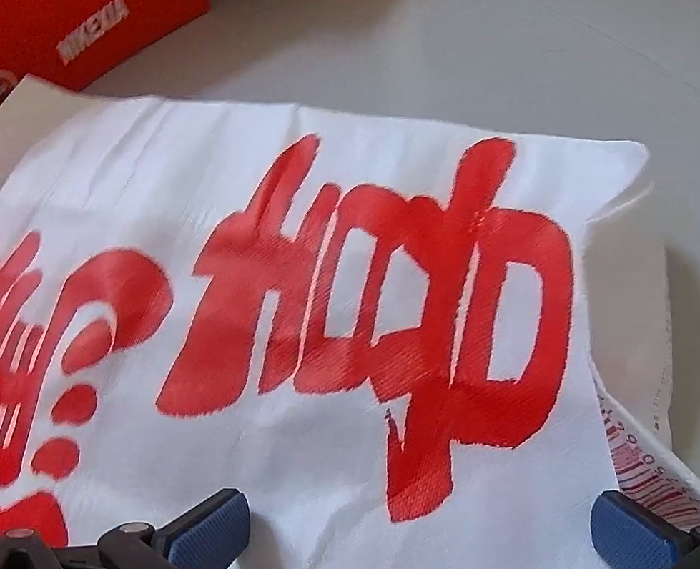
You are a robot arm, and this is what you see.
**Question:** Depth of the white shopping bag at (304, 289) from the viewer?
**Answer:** Somewhere near 17.6 cm.

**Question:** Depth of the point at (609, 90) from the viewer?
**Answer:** Somewhere near 23.0 cm.

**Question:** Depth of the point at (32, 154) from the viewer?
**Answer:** Somewhere near 24.9 cm.

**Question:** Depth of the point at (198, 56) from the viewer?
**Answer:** Somewhere near 28.4 cm.

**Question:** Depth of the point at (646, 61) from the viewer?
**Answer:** Somewhere near 24.5 cm.

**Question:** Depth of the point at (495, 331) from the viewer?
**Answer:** Somewhere near 14.8 cm.

